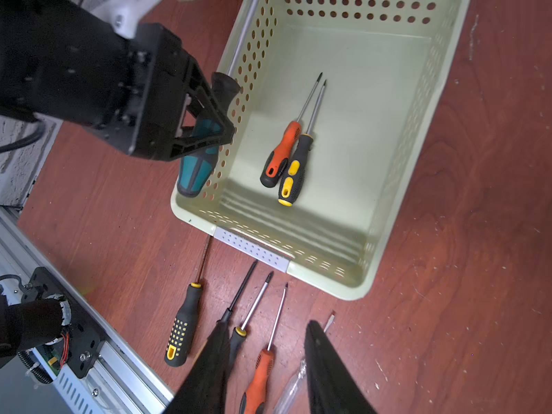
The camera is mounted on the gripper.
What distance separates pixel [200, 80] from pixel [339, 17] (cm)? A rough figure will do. 23 cm.
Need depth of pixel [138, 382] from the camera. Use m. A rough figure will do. 0.33 m.
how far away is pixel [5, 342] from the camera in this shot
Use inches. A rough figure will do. 11 in.
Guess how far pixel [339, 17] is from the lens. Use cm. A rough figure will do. 29 cm.
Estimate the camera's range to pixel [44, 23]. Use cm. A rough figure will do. 10 cm.
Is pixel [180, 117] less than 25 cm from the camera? Yes.
